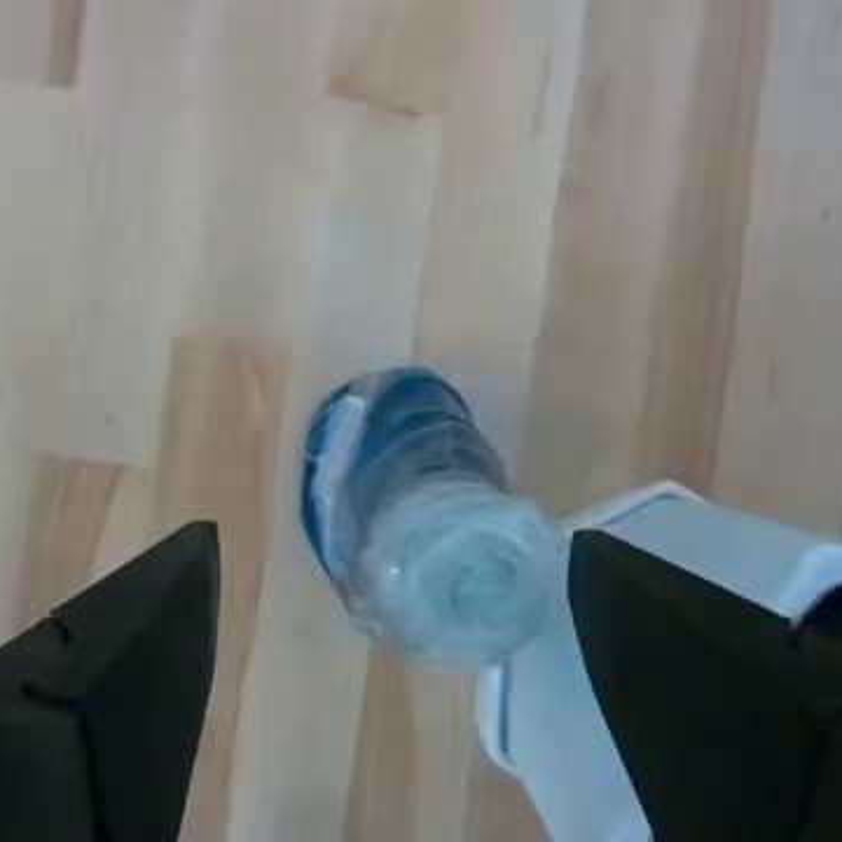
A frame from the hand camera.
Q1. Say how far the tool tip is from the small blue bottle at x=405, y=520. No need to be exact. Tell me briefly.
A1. The small blue bottle at x=405, y=520 is 0.02 metres away.

